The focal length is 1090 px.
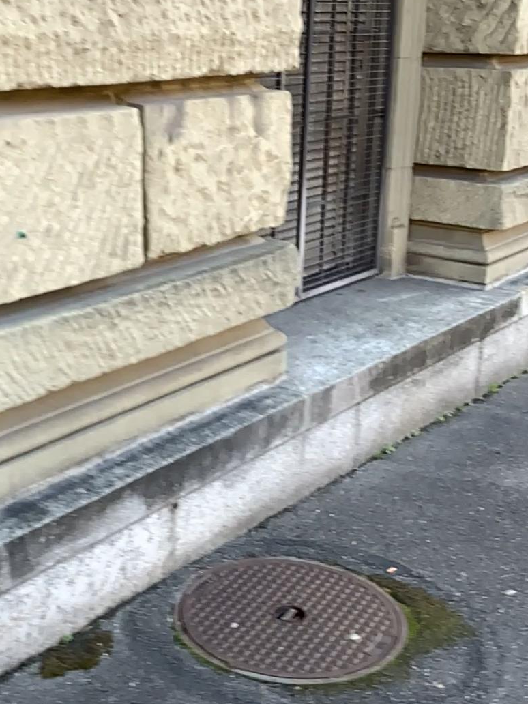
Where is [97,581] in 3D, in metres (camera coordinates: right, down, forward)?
(-0.46, 0.64, 3.04)

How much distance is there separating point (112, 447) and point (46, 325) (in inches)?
20.1

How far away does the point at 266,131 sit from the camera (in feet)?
11.7

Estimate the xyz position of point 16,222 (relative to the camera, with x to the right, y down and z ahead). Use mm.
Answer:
(-616, -320, 2663)

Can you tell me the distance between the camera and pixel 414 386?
14.9 ft

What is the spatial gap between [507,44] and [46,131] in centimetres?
300

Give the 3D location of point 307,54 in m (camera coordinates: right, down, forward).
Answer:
(0.19, -1.32, 4.81)

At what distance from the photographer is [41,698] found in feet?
8.52

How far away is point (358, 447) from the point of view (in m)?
4.13

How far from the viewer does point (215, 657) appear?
282 centimetres

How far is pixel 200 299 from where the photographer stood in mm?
3329

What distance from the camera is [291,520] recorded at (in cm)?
368

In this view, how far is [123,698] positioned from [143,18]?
1.74m

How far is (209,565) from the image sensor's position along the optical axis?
333 cm

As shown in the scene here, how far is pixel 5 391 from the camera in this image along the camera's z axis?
2.76m
